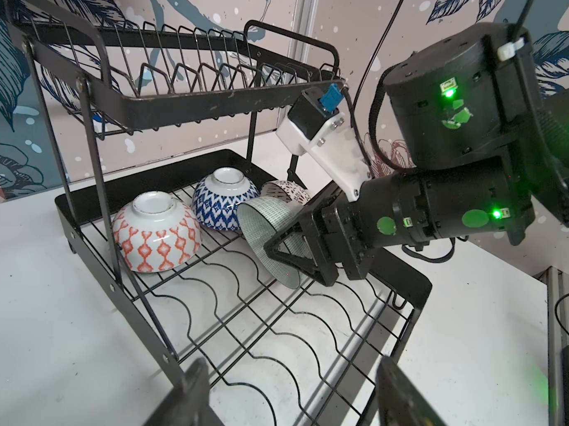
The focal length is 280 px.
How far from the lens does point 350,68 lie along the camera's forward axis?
0.691m

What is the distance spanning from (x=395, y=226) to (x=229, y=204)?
26.1 cm

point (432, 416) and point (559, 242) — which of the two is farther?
point (559, 242)

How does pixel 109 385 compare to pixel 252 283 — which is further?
pixel 252 283

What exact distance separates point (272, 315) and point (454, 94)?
29.6 centimetres

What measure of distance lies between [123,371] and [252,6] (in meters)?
0.680

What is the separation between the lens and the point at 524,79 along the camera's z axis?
0.145 meters

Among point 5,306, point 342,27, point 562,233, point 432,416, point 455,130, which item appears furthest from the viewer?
point 342,27

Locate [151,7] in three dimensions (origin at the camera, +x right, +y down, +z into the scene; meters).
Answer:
(-0.232, -0.337, 0.487)

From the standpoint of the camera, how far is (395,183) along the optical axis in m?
0.214

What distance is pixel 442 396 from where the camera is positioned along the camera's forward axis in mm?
319

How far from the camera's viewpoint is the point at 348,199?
0.231 m

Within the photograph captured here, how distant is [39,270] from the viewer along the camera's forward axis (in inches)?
13.69

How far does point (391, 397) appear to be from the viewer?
0.246ft

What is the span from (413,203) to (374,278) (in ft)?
0.824

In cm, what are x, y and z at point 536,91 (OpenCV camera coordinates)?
(13.9, -6.2, 14.9)

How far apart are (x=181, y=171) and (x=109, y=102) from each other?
308 mm

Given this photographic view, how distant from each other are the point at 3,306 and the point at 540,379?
2.136ft

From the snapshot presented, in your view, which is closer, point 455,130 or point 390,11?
point 455,130

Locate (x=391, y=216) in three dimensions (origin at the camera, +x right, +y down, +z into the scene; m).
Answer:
(0.083, 0.002, 0.213)

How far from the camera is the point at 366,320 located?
0.372 metres

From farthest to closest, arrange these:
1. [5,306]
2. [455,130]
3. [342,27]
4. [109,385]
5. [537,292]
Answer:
1. [342,27]
2. [537,292]
3. [5,306]
4. [109,385]
5. [455,130]

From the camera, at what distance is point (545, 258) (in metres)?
0.563
